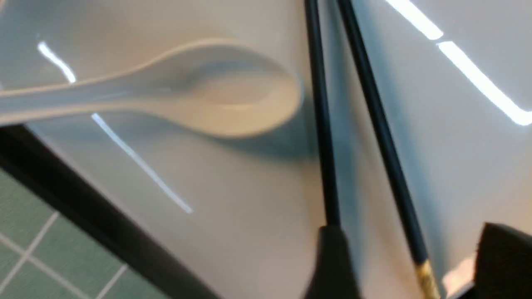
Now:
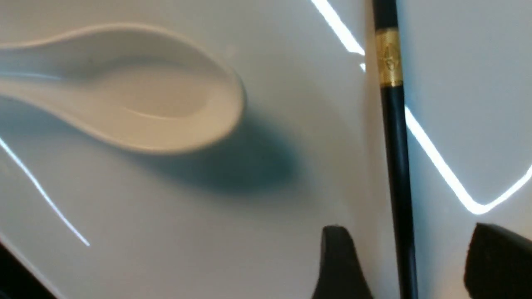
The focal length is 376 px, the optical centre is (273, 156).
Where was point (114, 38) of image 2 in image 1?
[196, 53]
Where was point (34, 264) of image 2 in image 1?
[158, 232]
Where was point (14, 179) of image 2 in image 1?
[137, 169]
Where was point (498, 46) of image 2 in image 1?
out of view
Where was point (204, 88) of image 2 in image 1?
[267, 82]
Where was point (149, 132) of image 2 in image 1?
[230, 122]
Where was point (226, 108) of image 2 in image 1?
[286, 95]
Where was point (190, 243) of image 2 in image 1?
[271, 206]
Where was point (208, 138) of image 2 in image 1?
[275, 121]
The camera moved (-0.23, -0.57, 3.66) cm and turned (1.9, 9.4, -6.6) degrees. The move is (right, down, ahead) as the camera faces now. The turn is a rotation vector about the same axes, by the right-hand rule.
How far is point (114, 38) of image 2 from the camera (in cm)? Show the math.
Same point in image 1: (196, 53)
Lens distortion: small
With the camera's turn undone = (196, 53) rotated by (-1.9, -9.4, 6.6) degrees = (142, 50)
Disparity in x = 142 − 114 = 28 px
Pixels from centre = 142 − 273 = -131 px
Depth = (focal length × move right − pixels from centre × move ahead) / disparity = (376 × (-0.23) − (-131) × 3.66) / 28 = (-86.48 − (-479.46)) / 28 = 392.98 / 28 = 14.0 cm
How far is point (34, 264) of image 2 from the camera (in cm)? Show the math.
Same point in image 1: (158, 232)
Lens distortion: small
With the camera's turn undone = (158, 232) rotated by (-1.9, -9.4, 6.6) degrees = (76, 232)
Disparity in x = 76 − 34 = 42 px
Pixels from centre = 76 − 273 = -197 px
Depth = (focal length × move right − pixels from centre × move ahead) / disparity = (376 × (-0.23) − (-197) × 3.66) / 42 = (-86.48 − (-721.02)) / 42 = 634.54 / 42 = 15.1 cm
